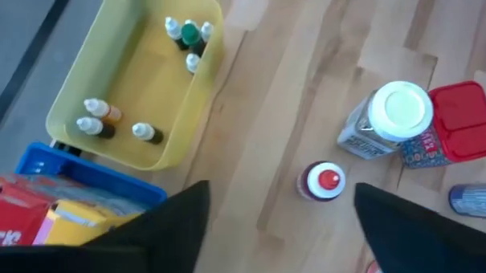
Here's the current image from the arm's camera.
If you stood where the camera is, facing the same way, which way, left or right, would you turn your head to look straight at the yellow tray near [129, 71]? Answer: left
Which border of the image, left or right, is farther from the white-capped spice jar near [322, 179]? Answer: left
